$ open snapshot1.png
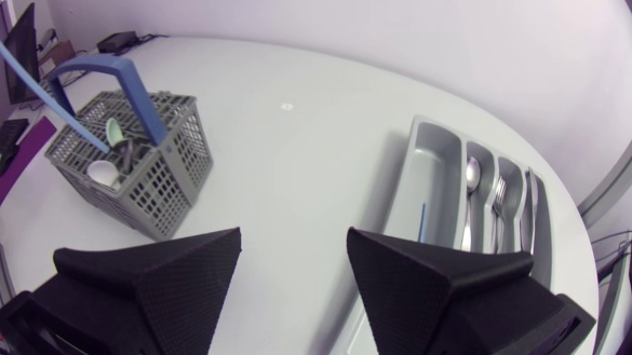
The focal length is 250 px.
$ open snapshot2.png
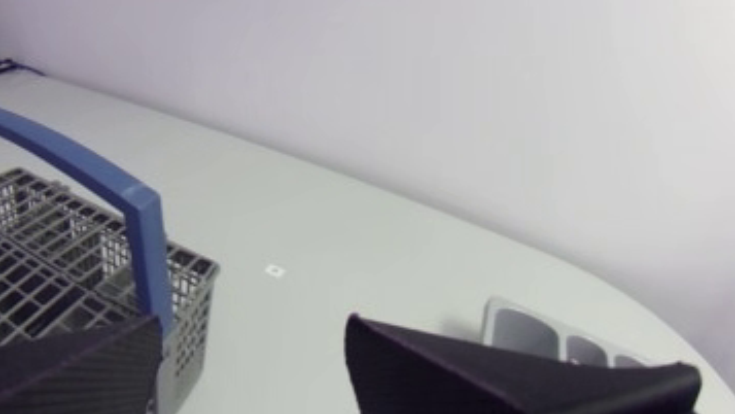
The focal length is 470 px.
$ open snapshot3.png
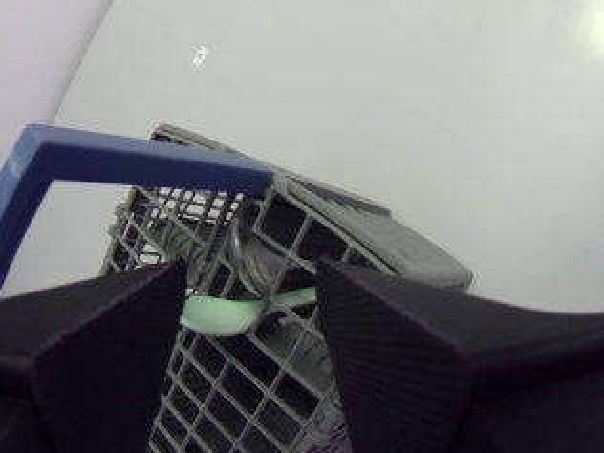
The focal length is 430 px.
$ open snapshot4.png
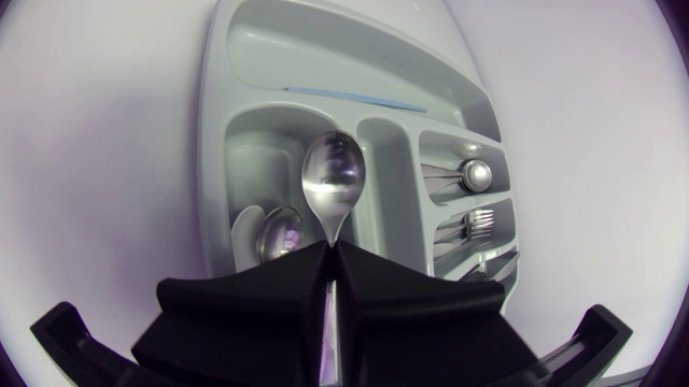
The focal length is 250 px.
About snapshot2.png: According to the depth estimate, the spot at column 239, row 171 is 646mm from the camera.
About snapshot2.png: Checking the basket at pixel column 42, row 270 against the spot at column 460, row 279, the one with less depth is the basket at pixel column 42, row 270.
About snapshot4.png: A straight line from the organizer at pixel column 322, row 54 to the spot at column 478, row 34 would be 603mm long.
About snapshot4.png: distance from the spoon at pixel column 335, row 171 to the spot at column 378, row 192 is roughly 69mm
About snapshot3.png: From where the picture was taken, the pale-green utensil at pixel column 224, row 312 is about 147mm away.
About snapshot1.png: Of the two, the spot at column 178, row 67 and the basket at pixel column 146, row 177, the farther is the spot at column 178, row 67.
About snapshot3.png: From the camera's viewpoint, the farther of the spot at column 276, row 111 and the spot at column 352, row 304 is the spot at column 276, row 111.
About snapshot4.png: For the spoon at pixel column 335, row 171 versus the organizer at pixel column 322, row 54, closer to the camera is the spoon.
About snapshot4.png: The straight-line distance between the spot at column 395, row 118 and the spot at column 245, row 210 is 101mm.
